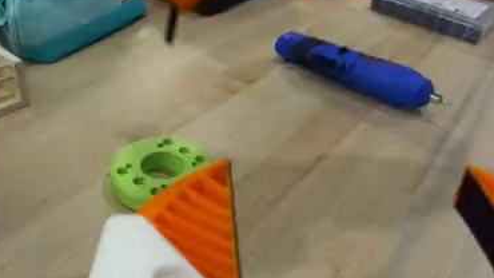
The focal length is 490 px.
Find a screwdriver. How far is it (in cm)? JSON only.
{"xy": [374, 76], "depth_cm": 56.5}
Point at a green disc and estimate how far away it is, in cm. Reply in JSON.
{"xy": [156, 159], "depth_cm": 43.5}
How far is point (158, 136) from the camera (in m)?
0.449
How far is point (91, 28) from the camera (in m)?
0.621
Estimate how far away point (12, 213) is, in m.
0.385
